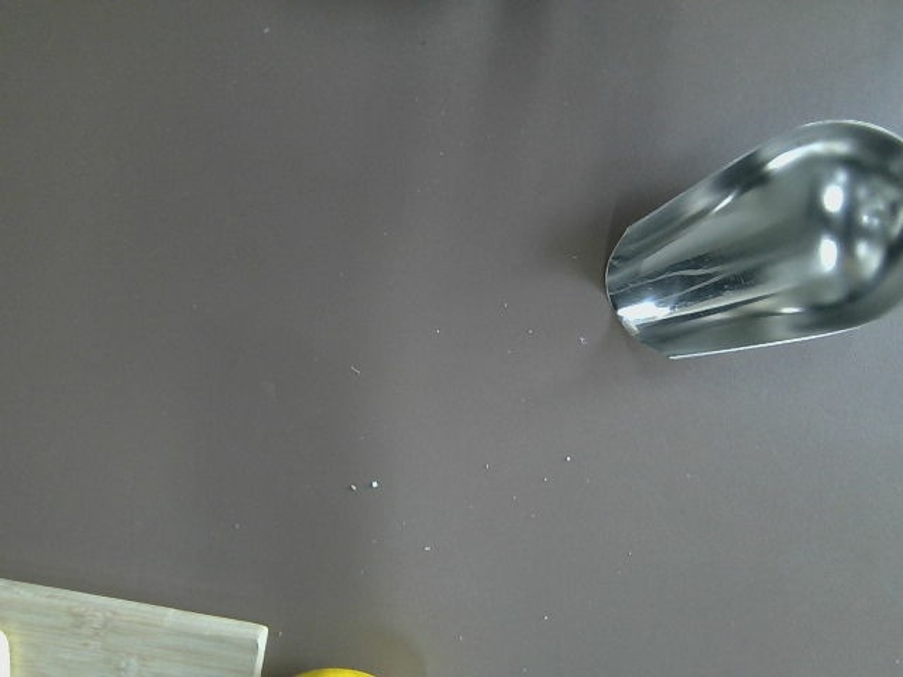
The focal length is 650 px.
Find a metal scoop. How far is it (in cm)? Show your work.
Position in the image: (762, 248)
Endpoints: (744, 156), (775, 345)
Span in the image = √((775 − 744)² + (345 − 156)²) = 192 px
Real span ≈ 9.2 cm
Distance = focal length × real span ÷ span in the image = 650 × 9.2 ÷ 192 = 31.1 cm
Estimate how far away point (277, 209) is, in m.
0.33
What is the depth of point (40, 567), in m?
0.34
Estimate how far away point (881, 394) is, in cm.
34.7
